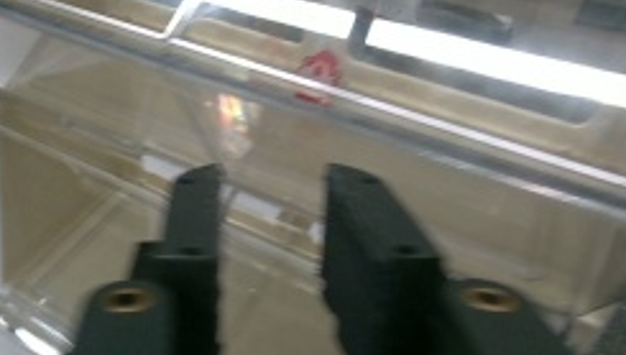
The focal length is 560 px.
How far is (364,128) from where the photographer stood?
0.330 feet

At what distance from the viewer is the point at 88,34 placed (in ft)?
0.462

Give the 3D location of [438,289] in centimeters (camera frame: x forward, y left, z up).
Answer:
(7.9, -1.7, -1.5)

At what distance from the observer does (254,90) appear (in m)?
0.131

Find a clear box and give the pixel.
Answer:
(397, 85)

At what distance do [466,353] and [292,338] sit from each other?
25.5cm

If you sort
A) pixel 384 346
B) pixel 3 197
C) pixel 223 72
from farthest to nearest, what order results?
pixel 3 197 → pixel 223 72 → pixel 384 346

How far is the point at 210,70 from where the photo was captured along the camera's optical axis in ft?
0.435

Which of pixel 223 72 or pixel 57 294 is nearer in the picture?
pixel 223 72

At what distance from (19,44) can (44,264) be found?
192mm

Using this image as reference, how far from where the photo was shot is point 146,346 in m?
0.059

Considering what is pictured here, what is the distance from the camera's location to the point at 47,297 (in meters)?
0.306

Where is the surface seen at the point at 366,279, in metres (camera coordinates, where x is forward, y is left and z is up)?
(0.082, -0.007, -0.015)

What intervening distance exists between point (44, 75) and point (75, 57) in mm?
40

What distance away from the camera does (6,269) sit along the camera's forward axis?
0.965ft

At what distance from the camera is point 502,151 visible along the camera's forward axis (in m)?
0.120

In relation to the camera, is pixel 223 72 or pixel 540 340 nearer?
pixel 540 340

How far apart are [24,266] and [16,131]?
10.5 cm
